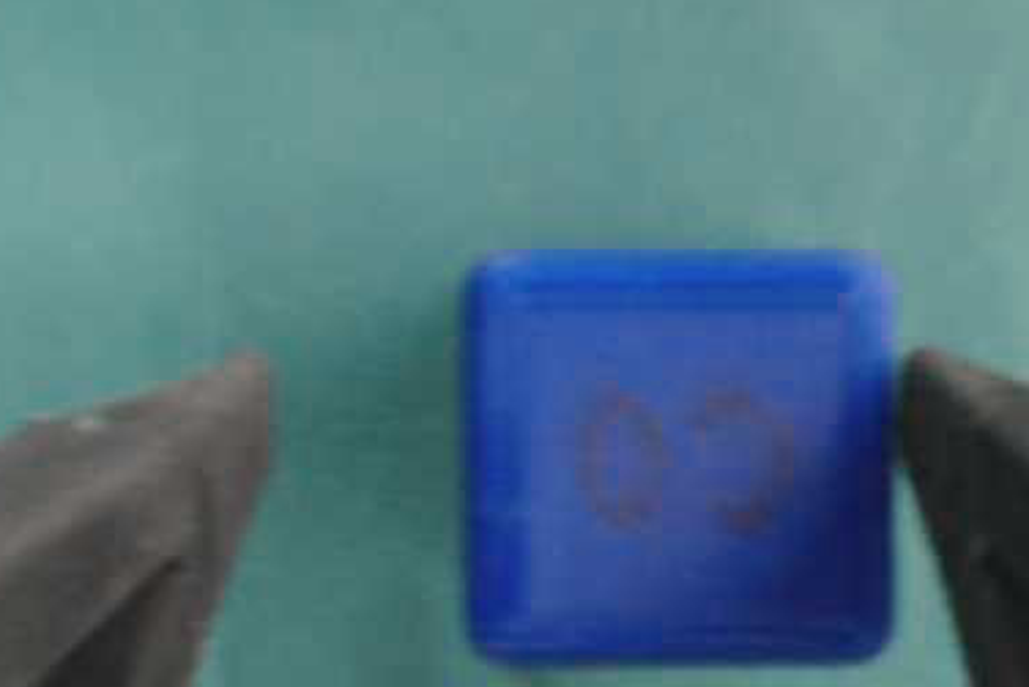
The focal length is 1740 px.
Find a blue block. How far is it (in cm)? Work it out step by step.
Position in the image: (682, 455)
Edges: (463, 457), (890, 457)
Apparent span = 890 - 463 = 427 px
Physical span ≈ 3.8 cm
Depth = focal length * physical span / apparent span = 1740 * 3.8 / 427 = 15.5 cm
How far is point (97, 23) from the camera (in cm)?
19.4
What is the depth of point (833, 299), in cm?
15.4
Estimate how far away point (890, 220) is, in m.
0.19
